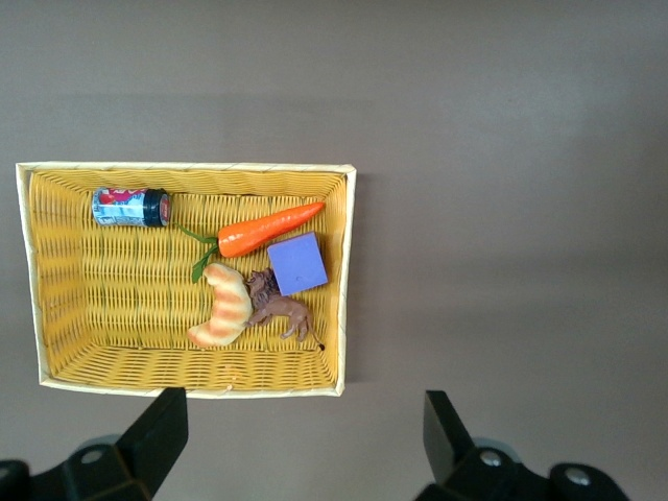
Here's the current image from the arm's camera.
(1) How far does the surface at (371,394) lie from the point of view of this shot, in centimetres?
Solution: Approximately 58 centimetres
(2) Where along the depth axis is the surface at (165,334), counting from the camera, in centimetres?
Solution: Approximately 56 centimetres
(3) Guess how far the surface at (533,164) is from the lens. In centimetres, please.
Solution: Approximately 54 centimetres
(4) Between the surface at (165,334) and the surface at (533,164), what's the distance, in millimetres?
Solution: Approximately 555 millimetres
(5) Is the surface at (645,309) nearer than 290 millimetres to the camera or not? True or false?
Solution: False
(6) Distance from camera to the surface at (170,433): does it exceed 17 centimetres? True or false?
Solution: False
